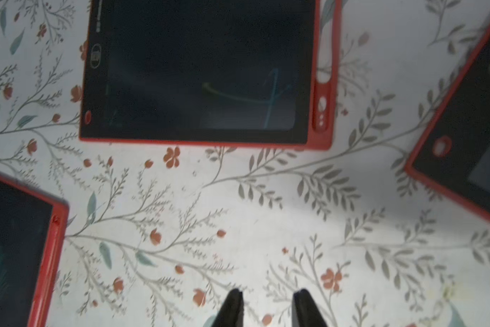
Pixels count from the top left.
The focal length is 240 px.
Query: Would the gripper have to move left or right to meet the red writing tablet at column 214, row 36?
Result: Left
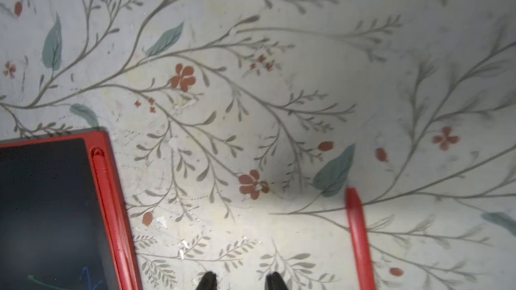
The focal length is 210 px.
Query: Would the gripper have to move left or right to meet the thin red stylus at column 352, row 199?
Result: Right
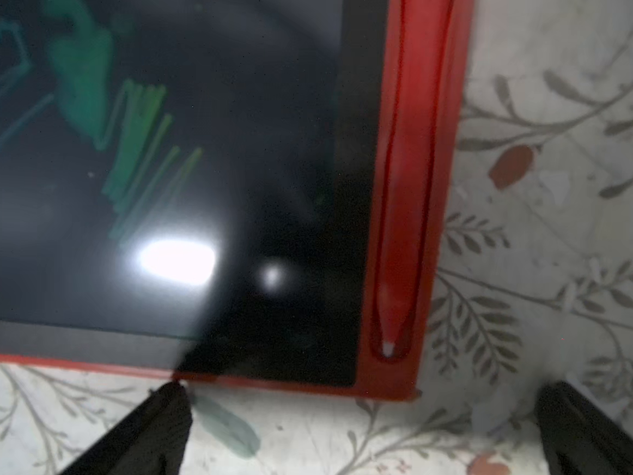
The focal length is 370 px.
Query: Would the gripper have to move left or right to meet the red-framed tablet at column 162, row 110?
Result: Left
